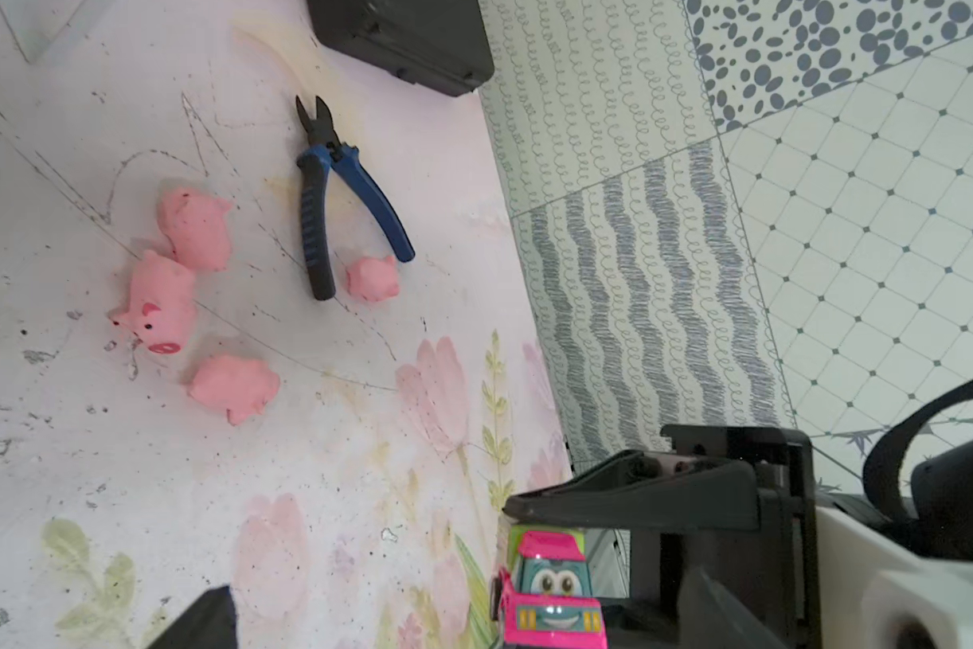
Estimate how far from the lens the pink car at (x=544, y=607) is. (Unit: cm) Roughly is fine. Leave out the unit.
16
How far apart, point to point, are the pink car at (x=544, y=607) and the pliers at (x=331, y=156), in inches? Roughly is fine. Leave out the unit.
14
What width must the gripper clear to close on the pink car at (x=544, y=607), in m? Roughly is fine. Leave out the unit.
0.03
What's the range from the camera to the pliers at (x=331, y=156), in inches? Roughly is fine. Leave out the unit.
17
